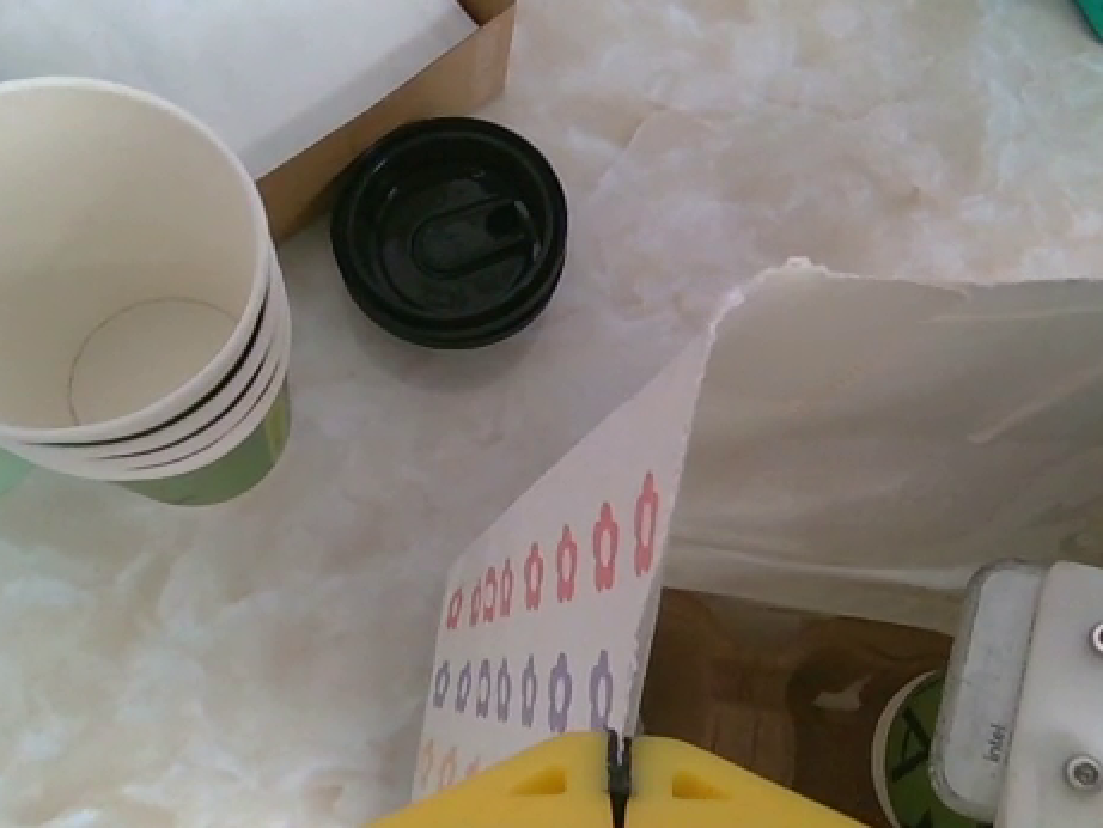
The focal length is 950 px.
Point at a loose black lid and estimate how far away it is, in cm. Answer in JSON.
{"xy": [451, 230], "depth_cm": 37.5}
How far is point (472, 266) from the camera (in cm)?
37.2
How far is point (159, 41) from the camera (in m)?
0.359
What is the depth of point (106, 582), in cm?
33.7
